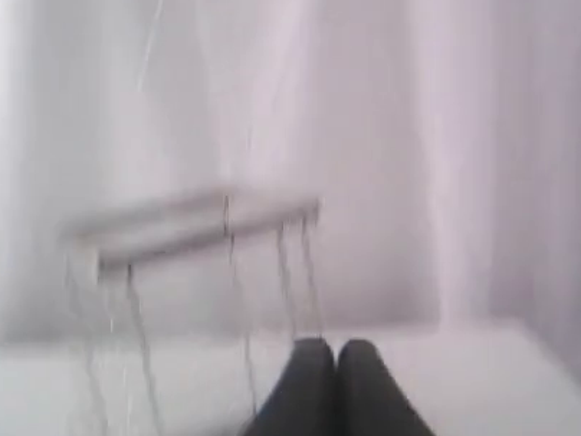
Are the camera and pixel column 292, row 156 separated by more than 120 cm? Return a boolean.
false
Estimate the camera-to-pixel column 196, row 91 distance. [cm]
Roughly 77 cm.
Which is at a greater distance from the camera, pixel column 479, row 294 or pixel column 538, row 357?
Pixel column 479, row 294 is the more distant one.
